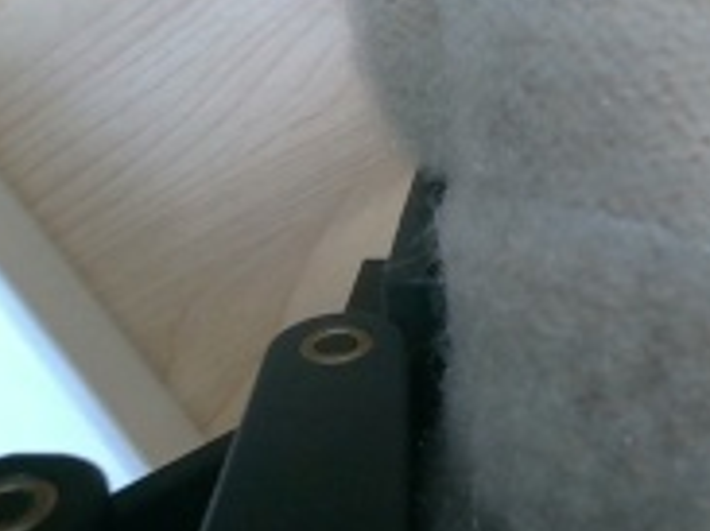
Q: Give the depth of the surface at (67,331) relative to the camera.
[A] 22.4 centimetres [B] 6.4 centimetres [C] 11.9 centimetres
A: [A]
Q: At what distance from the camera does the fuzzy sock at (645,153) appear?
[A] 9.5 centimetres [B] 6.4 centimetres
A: [B]
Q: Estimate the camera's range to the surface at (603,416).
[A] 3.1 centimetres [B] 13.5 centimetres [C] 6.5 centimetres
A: [C]
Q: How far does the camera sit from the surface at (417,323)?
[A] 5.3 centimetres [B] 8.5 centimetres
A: [B]
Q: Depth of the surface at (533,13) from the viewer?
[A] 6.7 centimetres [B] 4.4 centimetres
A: [A]
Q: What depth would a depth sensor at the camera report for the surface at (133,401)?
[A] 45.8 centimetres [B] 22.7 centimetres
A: [B]
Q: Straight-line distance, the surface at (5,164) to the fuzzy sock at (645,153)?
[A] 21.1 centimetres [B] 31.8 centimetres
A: [A]
